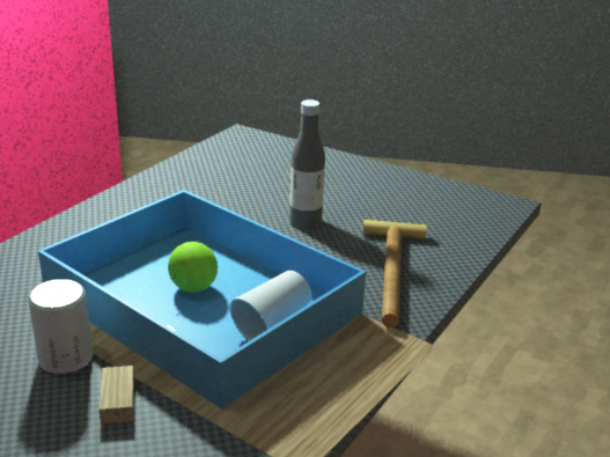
Which is nearest the camera out of the point at (x=309, y=201) and the block at (x=117, y=395)? Answer in a sentence.
It looks like the block at (x=117, y=395) is nearer.
quick q: the can at (x=60, y=326) under 2 ft from the cam?
no
Next, the distance between the can at (x=60, y=326) and the block at (x=117, y=395). Tell me briefly.
Around 0.4 ft.
What's nearer the camera in this picture, the point at (x=120, y=412) or the point at (x=247, y=289)? Answer in a sentence.
The closer one is the point at (x=120, y=412).
Work out how far the bottle at (x=307, y=171) is from the hammer at (x=392, y=262). Tell me briefly.
Roughly 0.7 ft in a straight line.
Not the pixel distance, the real one: how far is the point at (x=261, y=208) from the point at (x=247, y=241)? Tell me briefly.
0.6 ft or so.
From where this photo was taken, how far away is the bottle at (x=307, y=171)? Tell me briefly.
4.6 ft, roughly.
